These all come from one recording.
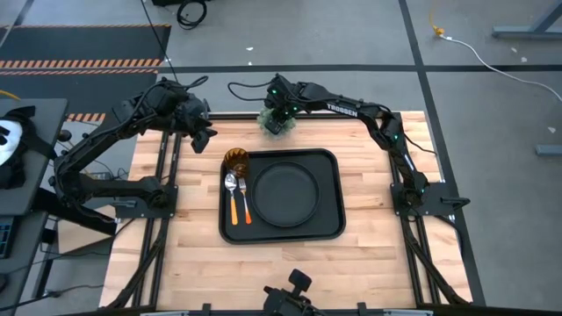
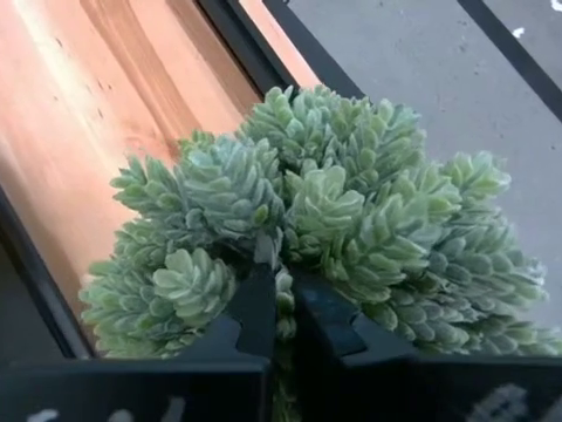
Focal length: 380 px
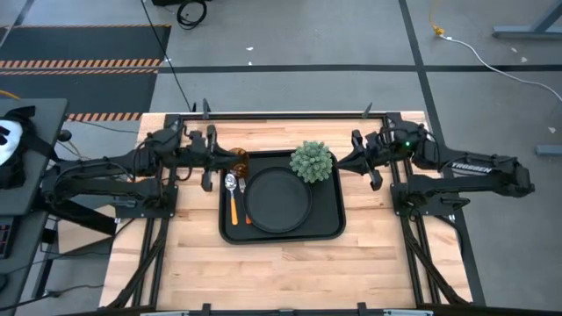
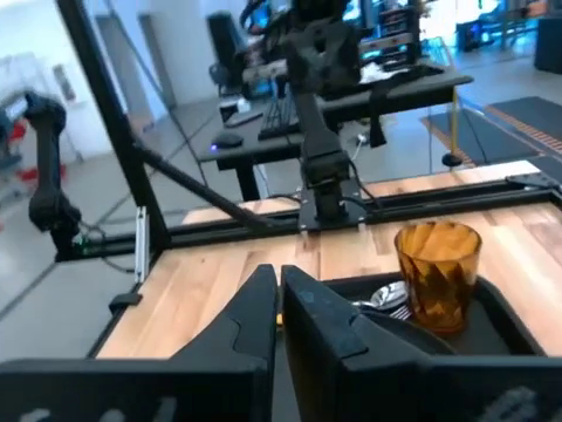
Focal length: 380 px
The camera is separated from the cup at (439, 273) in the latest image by 434 millimeters.
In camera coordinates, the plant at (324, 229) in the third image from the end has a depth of 102 millimeters.
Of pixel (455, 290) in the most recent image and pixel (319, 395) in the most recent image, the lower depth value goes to pixel (319, 395) in the most recent image.
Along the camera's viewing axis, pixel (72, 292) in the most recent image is 2364 millimeters out.
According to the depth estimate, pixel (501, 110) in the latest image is 4056 millimeters from the camera.
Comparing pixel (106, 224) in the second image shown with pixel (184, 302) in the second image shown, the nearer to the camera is pixel (184, 302) in the second image shown.
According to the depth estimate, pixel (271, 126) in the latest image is 1220 millimeters from the camera.
